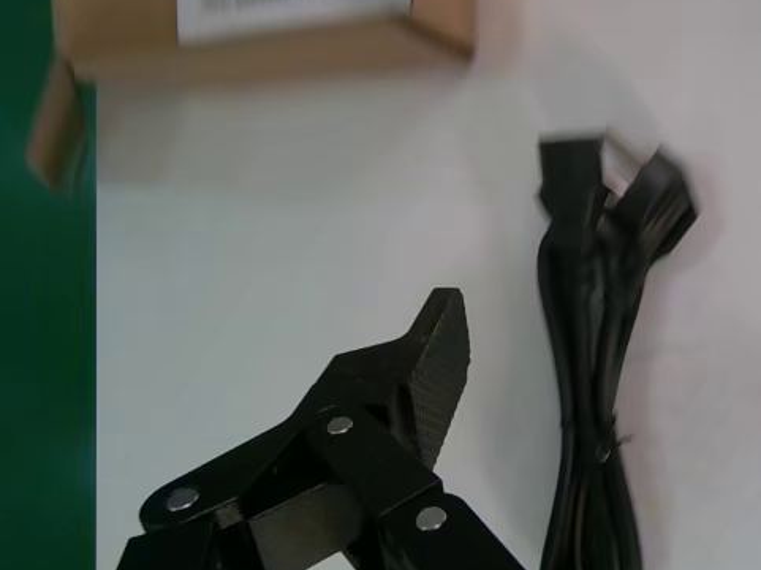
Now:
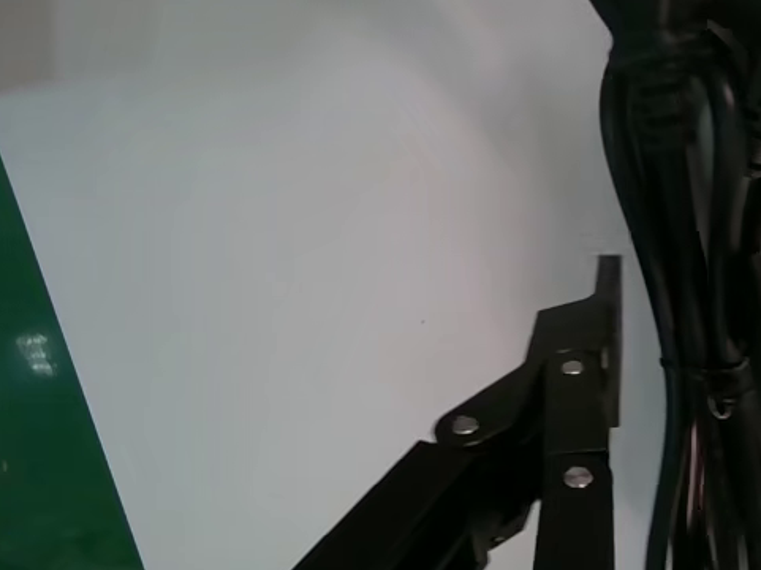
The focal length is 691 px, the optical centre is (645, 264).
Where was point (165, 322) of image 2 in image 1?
[143, 418]
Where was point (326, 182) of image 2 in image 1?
[290, 332]
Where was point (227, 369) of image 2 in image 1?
[181, 459]
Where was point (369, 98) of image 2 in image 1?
[330, 282]
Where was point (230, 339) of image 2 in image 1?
[190, 436]
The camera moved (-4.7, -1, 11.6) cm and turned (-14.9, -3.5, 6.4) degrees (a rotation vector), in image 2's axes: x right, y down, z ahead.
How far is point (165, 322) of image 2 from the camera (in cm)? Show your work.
Match in image 1: (143, 418)
Lens distortion: small
Without the rotation = (143, 418) rotated by (14.9, 3.5, -6.4) degrees = (228, 282)
Parallax in x = 228 - 165 = 63 px
Pixels from centre = 228 - 645 = -417 px
Depth = (focal length * move right - pixels from centre * move ahead) / parallax = (691 * (-4.7) - (-417) * 11.6) / 63 = (-3247.7 - (-4837.2)) / 63 = 1589.5 / 63 = 25.2 cm
